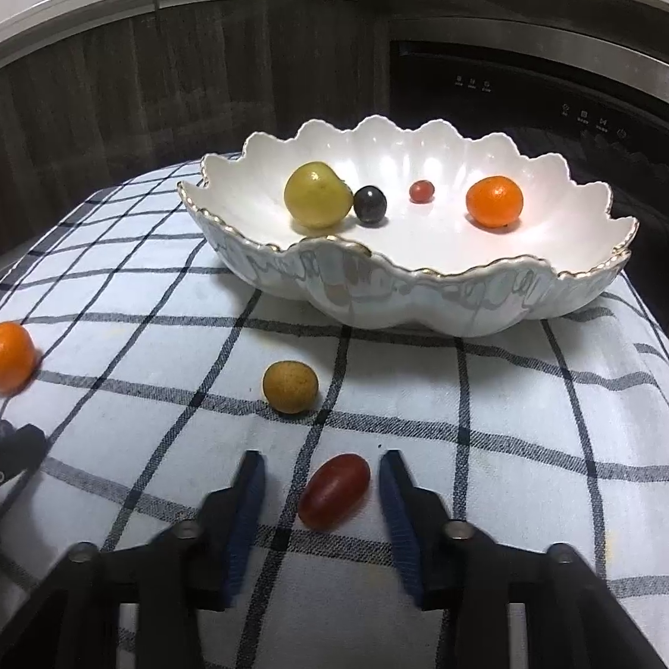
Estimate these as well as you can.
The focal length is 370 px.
Which has more distance from the camera: the checked cloth @ (435, 404) or the scalloped white bowl @ (435, 303)? Use a full sentence. -> Out of the scalloped white bowl @ (435, 303) and the checked cloth @ (435, 404), the one further from the camera is the checked cloth.
